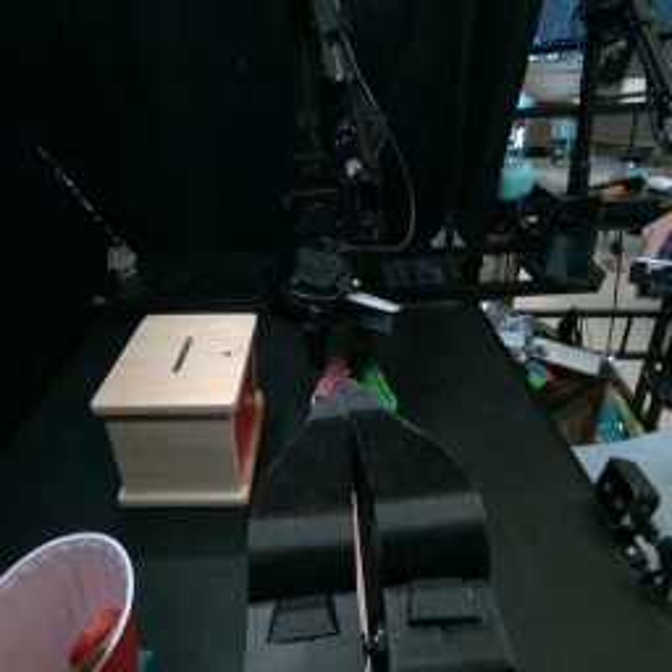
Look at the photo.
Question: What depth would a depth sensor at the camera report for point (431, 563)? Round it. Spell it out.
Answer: seven centimetres

